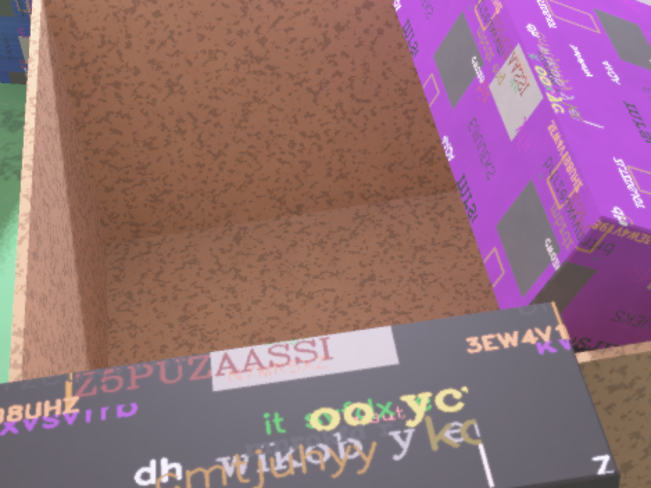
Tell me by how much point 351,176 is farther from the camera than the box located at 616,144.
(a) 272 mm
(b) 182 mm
(a)
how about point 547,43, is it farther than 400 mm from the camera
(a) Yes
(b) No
(a)
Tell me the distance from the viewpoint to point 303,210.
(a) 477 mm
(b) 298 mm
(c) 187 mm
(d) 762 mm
(d)
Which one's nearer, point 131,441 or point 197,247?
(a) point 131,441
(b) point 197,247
(a)
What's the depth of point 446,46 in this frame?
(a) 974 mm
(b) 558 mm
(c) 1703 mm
(b)
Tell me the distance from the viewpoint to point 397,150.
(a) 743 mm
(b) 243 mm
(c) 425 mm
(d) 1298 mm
(a)
